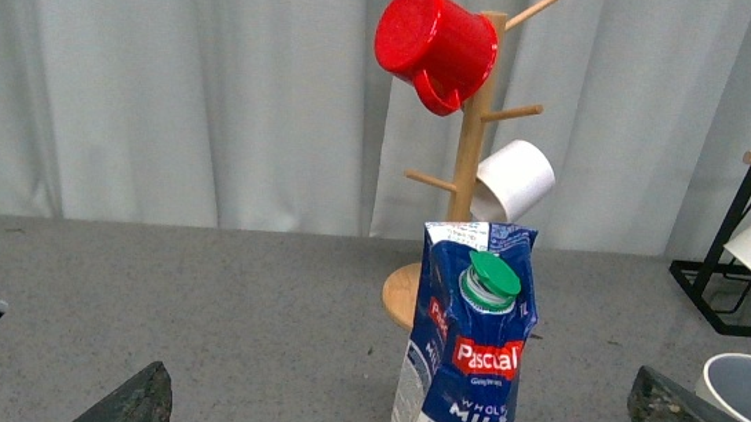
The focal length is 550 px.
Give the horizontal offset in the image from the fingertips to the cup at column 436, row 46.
2.2 in right.
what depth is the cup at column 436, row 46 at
15.5 in.
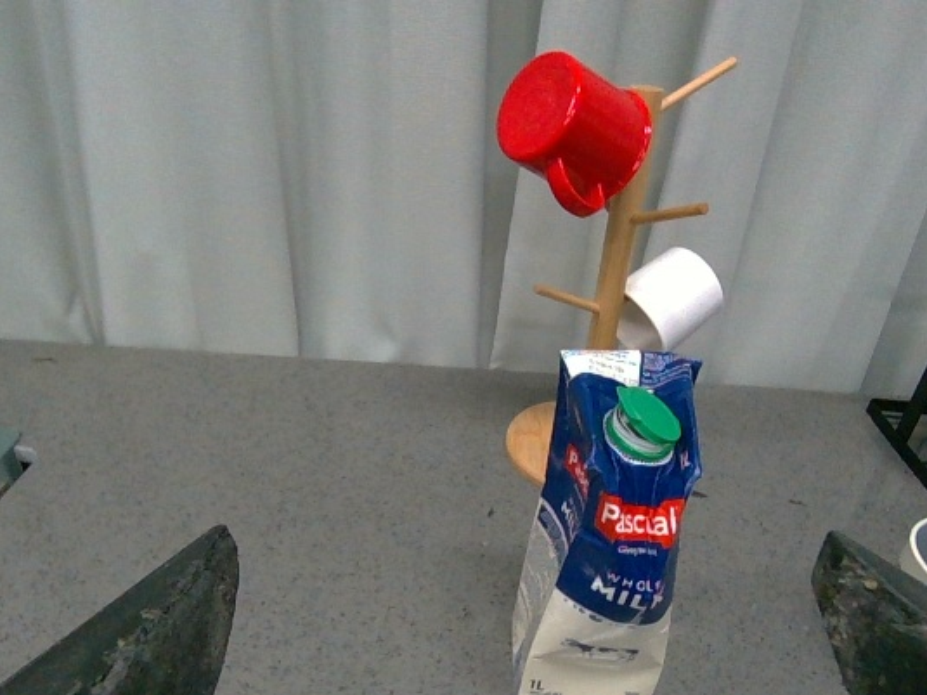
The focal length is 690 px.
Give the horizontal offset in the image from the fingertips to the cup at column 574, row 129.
2.3 in right.
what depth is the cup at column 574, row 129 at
15.5 in.
